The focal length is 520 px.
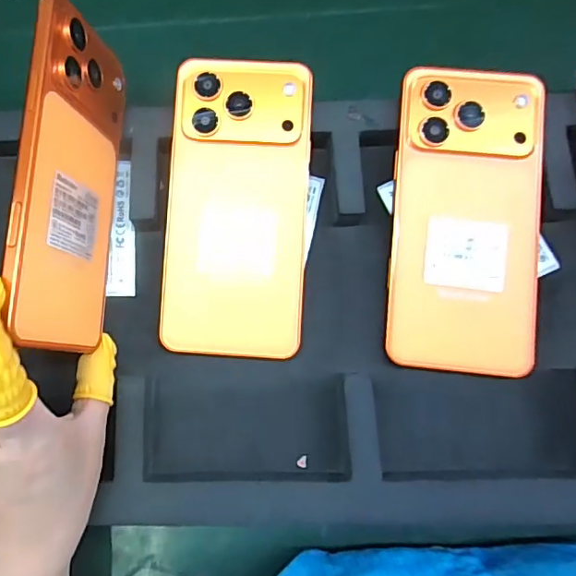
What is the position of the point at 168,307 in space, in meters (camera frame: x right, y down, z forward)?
(-0.066, 0.010, 0.279)

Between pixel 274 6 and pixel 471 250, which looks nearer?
pixel 471 250

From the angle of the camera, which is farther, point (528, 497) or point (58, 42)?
point (528, 497)

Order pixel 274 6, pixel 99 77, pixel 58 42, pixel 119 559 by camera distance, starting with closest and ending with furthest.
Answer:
pixel 58 42 → pixel 99 77 → pixel 119 559 → pixel 274 6

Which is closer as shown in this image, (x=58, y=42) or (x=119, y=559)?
(x=58, y=42)

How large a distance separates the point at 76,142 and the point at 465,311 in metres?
0.219

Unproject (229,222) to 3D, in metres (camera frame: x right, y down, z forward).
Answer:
(-0.033, -0.037, 0.284)

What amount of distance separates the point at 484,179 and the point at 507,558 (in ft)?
0.599

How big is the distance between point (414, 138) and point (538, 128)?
2.58 inches

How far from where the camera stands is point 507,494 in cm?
29.1

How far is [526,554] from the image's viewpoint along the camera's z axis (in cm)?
26.6

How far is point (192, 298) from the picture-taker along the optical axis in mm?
282

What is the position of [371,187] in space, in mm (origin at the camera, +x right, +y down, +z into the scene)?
(49, -61, 315)

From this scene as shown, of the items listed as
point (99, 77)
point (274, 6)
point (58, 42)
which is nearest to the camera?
point (58, 42)

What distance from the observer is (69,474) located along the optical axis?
0.209 metres

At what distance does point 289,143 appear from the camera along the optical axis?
0.283 m

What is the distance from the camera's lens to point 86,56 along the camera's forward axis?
23.5 cm

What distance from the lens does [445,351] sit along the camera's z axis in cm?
29.2

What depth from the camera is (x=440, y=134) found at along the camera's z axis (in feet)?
0.948

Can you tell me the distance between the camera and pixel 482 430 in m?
0.297

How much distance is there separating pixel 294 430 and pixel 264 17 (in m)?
0.264

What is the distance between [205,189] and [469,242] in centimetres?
14.5

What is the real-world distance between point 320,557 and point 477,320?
0.470 feet
